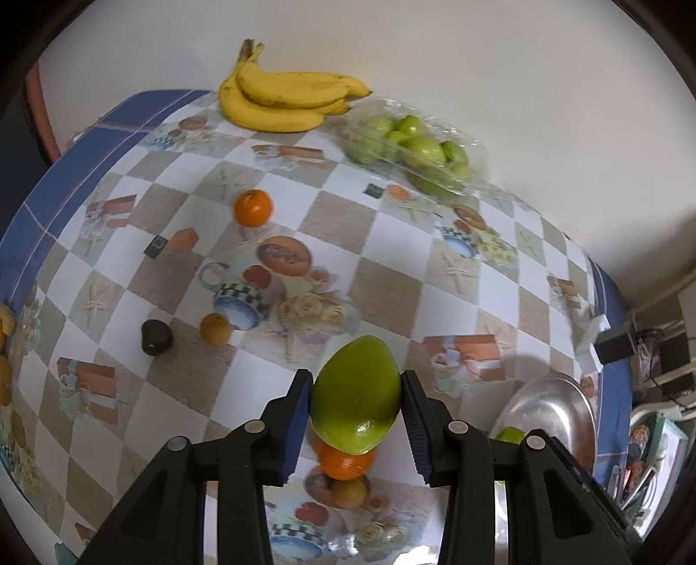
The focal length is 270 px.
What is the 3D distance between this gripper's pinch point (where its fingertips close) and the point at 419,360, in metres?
0.114

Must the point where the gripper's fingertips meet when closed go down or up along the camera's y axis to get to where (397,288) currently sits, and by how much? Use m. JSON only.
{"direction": "up", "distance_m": 0.051}

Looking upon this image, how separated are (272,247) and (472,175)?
0.857ft

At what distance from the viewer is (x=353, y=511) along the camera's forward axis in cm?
16.7

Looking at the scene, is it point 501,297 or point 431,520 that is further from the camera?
point 501,297

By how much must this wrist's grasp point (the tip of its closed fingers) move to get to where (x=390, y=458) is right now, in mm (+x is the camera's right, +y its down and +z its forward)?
(31, 90, 60)

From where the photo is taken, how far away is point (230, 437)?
0.068 metres

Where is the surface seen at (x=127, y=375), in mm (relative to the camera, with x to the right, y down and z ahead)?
(-191, 60, 161)

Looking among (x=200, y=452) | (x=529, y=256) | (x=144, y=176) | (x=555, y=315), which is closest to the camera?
(x=200, y=452)

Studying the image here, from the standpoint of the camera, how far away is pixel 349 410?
9.8cm

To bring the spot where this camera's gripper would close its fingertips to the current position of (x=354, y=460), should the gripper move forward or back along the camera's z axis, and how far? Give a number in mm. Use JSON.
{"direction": "forward", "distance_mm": 25}

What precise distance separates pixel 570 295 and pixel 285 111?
50.4 cm

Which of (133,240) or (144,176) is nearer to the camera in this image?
(133,240)

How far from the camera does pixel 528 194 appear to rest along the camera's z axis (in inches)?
14.28

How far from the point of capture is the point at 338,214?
0.870ft

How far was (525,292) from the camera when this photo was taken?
0.293m

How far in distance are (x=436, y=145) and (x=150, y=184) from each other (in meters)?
0.355

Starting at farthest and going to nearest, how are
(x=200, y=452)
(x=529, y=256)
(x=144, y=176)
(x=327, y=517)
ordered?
(x=529, y=256), (x=144, y=176), (x=327, y=517), (x=200, y=452)

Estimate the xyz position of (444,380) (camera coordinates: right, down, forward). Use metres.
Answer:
(0.083, 0.068, 0.226)

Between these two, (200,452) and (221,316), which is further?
(221,316)

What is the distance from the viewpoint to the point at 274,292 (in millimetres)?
220

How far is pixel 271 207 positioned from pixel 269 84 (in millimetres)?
206

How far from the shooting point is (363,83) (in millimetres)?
296

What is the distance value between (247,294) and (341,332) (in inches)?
3.41

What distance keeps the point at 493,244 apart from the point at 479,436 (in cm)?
30.6

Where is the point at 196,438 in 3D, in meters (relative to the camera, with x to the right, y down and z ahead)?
(-0.120, 0.102, 0.162)

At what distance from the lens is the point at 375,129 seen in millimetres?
296
